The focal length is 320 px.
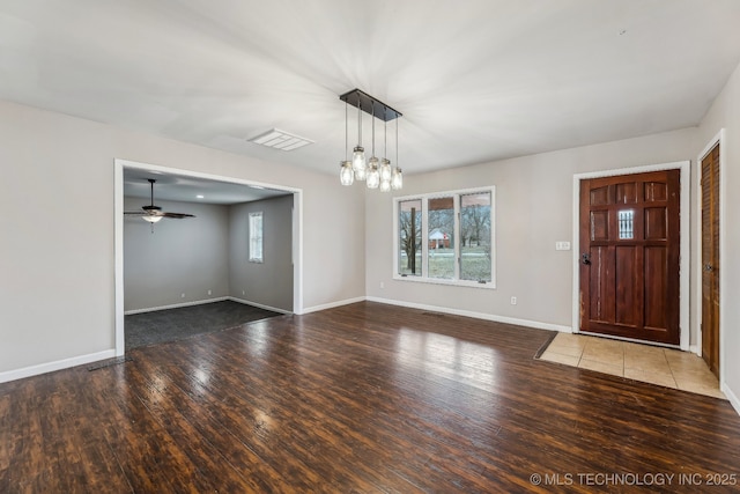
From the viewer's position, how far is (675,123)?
142 inches

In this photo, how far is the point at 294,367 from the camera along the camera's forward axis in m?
3.38

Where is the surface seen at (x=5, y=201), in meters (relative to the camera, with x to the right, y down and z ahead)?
(-3.45, -0.43, 3.06)

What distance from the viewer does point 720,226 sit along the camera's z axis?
283 centimetres

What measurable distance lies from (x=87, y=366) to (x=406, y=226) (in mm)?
5112

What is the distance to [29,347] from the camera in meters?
3.18

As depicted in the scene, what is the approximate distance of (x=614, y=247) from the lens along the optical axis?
428 centimetres

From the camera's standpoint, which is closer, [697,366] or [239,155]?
[697,366]

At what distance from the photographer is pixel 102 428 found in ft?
7.45

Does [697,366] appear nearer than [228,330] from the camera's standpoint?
Yes

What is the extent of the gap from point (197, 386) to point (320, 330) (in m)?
2.04

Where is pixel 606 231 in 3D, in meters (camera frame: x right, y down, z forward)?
(3.18, -0.20, 4.34)

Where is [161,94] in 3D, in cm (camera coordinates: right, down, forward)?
(-187, -137, 289)

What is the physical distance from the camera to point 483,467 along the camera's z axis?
73.4 inches

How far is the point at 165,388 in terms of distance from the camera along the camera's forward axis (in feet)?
9.48

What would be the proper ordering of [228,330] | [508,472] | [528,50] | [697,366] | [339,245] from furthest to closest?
[339,245], [228,330], [697,366], [528,50], [508,472]

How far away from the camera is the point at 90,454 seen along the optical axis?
6.55 ft

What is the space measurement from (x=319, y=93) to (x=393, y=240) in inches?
159

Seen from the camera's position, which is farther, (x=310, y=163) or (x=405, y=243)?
(x=405, y=243)

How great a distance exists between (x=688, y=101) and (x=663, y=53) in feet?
3.98

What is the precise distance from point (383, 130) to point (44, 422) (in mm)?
3912

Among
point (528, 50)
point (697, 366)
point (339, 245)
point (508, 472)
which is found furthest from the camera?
point (339, 245)

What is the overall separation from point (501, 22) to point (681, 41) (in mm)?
1289
